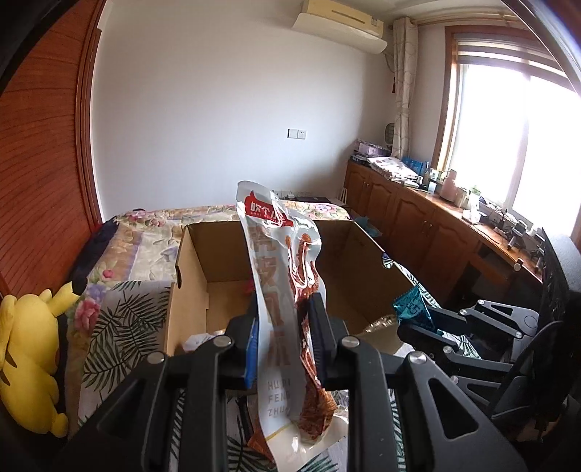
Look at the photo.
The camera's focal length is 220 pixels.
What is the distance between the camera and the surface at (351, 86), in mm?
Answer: around 1693 millimeters
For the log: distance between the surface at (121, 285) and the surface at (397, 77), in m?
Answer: around 2.339 meters
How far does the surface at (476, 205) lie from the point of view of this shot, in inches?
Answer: around 41.9 inches
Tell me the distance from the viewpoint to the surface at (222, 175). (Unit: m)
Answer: around 1.854 meters
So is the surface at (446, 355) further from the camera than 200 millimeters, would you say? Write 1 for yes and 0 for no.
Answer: 0
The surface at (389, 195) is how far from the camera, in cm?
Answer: around 162.0 centimeters
